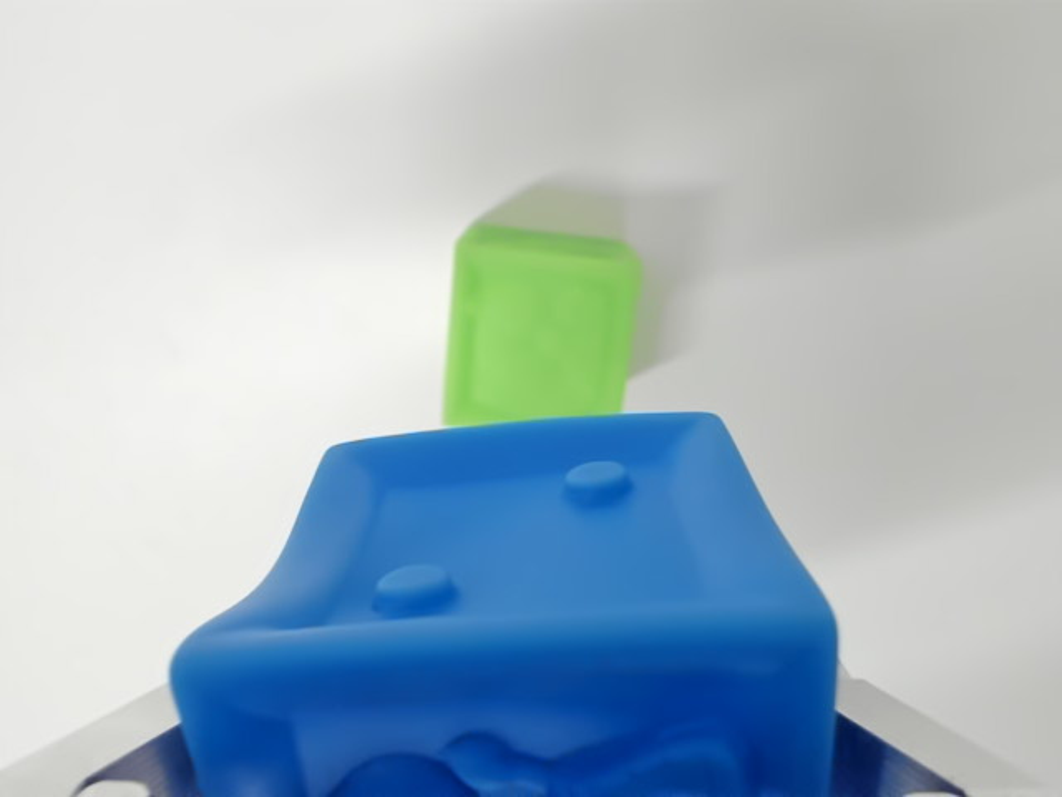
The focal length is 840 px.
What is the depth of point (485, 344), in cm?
24.3
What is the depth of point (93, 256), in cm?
28.7
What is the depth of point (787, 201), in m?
0.28
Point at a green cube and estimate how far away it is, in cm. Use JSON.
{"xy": [543, 299], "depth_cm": 23.8}
